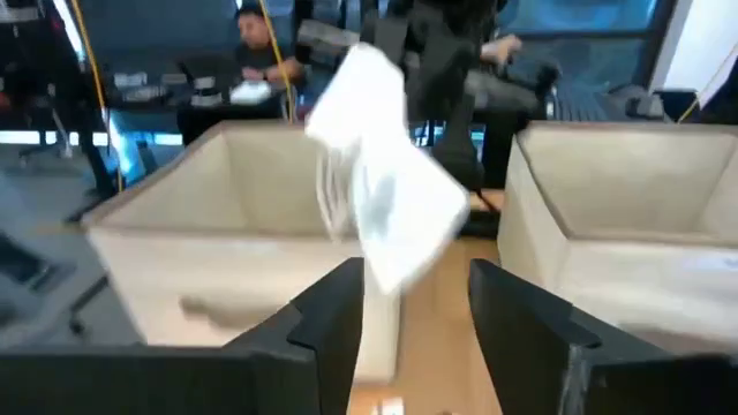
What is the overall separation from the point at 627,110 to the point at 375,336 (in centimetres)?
93.9

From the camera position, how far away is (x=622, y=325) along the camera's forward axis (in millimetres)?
323

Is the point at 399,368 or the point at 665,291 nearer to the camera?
the point at 665,291

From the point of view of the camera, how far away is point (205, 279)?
35.1 centimetres

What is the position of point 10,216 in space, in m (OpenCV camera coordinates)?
(-2.566, 0.036, 2.624)

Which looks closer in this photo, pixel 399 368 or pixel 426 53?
pixel 426 53

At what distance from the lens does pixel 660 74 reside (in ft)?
8.685

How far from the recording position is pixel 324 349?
6.2 centimetres

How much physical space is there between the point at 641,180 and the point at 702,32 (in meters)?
2.793

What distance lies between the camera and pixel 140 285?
365 millimetres

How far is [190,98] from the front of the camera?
1948 mm

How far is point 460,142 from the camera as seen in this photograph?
56.0 centimetres

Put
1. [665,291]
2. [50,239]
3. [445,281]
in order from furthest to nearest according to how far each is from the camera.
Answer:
1. [50,239]
2. [445,281]
3. [665,291]

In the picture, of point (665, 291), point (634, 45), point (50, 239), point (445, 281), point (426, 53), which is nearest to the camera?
point (426, 53)

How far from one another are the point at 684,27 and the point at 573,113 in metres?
2.466

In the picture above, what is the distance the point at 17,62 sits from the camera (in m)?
1.907

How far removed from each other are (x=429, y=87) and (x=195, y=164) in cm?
38.0

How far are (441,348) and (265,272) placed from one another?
0.773 feet

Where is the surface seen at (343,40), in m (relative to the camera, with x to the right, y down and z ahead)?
(-0.021, -0.125, 0.272)

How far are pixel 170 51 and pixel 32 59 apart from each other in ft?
4.566

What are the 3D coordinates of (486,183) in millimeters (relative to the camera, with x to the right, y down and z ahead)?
(242, -58, 794)

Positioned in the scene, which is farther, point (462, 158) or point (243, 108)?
point (243, 108)

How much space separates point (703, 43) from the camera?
2406 millimetres
